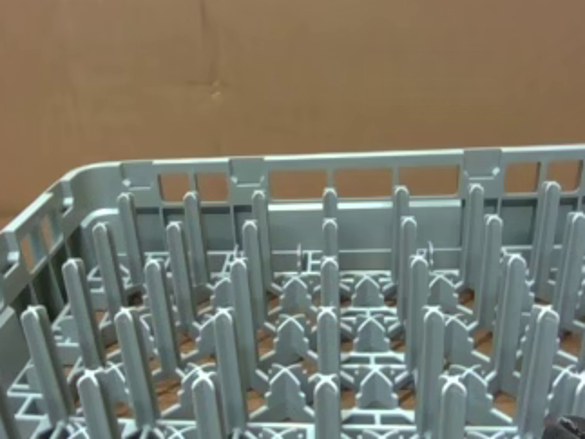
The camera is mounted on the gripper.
more remote of the point at column 518, row 309 and the point at column 486, row 77 ... point at column 486, row 77
est. distance the point at column 406, row 53 to the point at column 520, row 271 (millimetres) ... 282
camera-to-point at column 406, row 53 distance (millimetres) ... 558
estimated 3D distance, the point at column 352, row 318 to the point at column 91, row 146 (millimetres) ... 364
the point at column 520, row 271 z-depth (millimetres) ... 346
the point at column 352, row 318 vs the point at column 453, row 185 nearer camera ... point at column 352, row 318
the point at column 91, row 146 depth (millimetres) ... 622
3D distance between the point at column 453, row 185 and the point at column 486, row 77 (millimetres) ... 107
